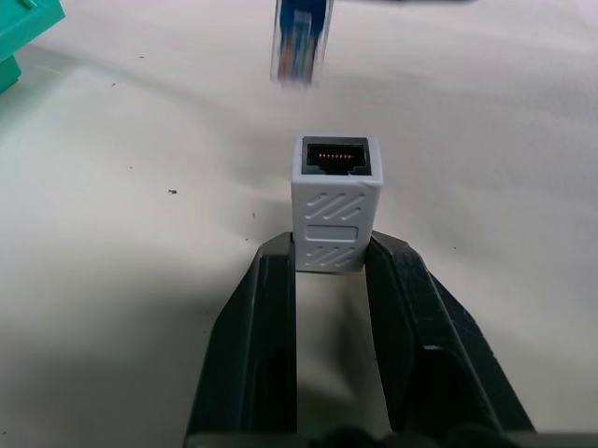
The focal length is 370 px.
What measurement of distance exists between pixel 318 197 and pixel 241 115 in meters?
0.09

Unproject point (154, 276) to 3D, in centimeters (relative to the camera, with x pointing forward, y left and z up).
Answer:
(10.5, 4.1, -1.5)

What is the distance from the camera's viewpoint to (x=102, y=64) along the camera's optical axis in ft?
0.60

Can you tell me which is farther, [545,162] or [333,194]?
[545,162]

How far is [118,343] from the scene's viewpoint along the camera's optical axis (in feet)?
0.30

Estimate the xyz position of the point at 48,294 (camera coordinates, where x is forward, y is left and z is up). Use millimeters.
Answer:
(100, 68, -19)

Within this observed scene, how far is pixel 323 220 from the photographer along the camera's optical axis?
0.09 meters

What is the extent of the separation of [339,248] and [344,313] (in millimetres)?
17

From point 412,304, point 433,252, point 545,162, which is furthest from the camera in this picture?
point 545,162

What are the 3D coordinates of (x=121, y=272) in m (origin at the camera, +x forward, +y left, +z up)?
(0.106, 0.050, -0.014)

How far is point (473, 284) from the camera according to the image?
10.6 centimetres

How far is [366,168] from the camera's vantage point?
8.6cm

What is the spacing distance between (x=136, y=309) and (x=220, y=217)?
0.124ft

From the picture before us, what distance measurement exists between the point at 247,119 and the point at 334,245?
8.6 centimetres

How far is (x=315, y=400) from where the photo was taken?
83 millimetres

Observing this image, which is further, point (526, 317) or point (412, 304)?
point (526, 317)

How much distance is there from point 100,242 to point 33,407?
0.156 ft

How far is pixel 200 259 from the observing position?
0.358 feet

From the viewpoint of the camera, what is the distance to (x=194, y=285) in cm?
10.3

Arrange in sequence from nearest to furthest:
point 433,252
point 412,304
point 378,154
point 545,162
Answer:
point 412,304, point 378,154, point 433,252, point 545,162

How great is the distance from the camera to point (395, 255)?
0.266ft

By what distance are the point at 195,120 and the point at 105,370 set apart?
0.343 feet

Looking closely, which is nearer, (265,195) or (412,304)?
(412,304)
